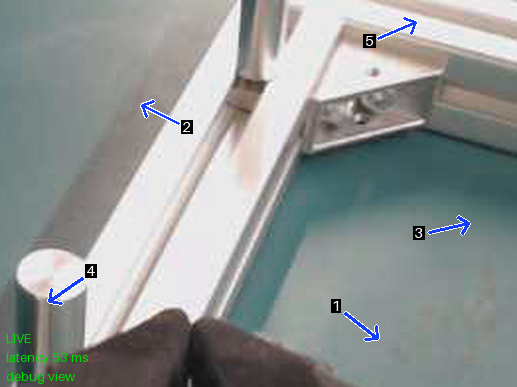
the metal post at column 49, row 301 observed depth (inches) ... 7.8
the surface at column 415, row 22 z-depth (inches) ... 14.6
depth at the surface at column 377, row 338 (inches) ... 12.4
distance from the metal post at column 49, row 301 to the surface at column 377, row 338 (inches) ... 5.3
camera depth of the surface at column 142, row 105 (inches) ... 14.7
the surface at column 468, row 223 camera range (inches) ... 13.8
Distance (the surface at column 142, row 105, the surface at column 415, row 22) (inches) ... 3.2
